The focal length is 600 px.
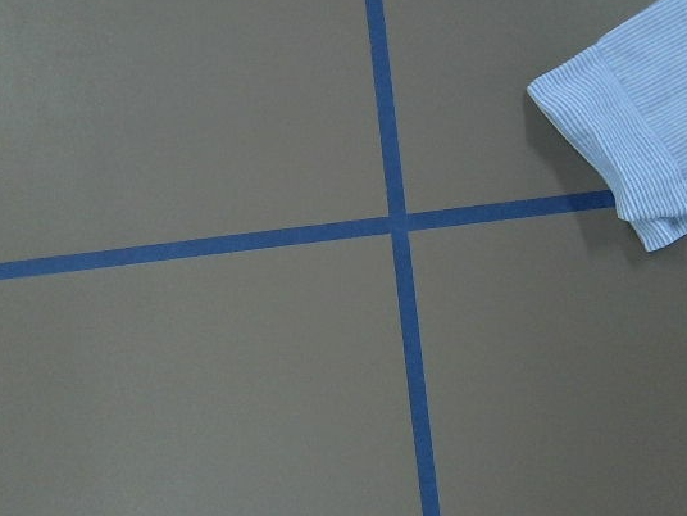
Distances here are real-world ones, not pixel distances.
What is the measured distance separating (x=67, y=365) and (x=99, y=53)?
7.38 inches

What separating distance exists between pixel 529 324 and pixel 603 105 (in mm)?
126

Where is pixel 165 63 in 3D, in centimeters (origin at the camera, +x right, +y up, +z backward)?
(-10.5, 11.5, -35.6)

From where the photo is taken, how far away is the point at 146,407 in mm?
350

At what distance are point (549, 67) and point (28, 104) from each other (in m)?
0.31

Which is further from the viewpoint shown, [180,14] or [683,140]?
[180,14]

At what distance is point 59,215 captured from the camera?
1.174 feet

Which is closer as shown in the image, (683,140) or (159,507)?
(683,140)

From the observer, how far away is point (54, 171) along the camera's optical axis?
1.178 feet

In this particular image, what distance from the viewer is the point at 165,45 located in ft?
1.17

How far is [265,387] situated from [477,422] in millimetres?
123

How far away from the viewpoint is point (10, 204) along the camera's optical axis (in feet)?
1.18

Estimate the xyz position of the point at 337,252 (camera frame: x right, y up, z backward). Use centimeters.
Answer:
(-0.3, 0.3, -34.5)

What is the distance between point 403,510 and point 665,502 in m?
0.15

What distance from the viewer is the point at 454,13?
34.5 centimetres

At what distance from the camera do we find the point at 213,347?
34.9 centimetres

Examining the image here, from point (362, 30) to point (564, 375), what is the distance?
8.99 inches

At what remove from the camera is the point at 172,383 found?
350 mm

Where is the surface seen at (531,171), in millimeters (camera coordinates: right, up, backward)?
(106, 49, -339)

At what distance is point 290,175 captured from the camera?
349 mm
